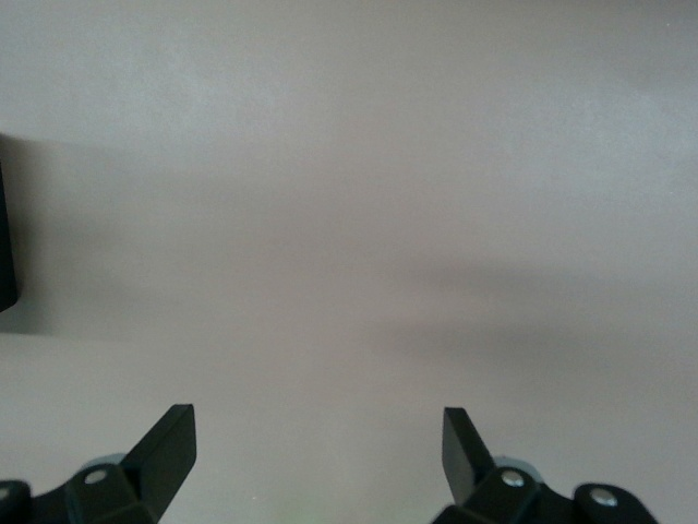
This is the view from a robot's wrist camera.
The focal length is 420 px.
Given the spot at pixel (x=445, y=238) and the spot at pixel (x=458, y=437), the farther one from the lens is the spot at pixel (x=445, y=238).
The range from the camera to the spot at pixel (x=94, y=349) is 0.571 metres.
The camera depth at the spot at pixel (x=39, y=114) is 0.502 metres.
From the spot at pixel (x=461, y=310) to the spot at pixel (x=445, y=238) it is 0.100 metres.
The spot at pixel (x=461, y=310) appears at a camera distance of 0.558 metres.
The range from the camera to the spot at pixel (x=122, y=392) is 0.585 metres.
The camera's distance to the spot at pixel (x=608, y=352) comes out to 0.573 metres.
